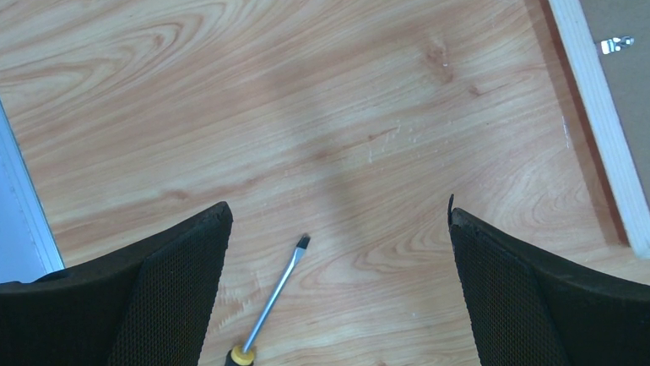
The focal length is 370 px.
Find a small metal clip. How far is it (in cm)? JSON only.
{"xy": [615, 44], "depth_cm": 23.3}
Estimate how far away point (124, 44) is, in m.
0.268
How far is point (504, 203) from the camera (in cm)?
25.0
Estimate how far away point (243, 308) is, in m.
0.275
